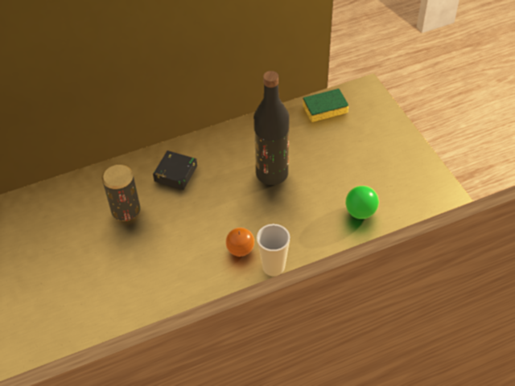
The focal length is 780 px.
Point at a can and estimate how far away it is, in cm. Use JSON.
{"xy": [121, 192], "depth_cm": 165.0}
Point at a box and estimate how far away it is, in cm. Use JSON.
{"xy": [175, 170], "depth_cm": 178.4}
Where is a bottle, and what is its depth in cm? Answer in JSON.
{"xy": [271, 134], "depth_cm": 165.5}
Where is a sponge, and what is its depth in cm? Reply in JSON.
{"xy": [325, 104], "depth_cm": 190.2}
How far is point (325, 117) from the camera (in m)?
1.91
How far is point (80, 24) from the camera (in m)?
1.85
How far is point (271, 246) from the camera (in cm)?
163.0
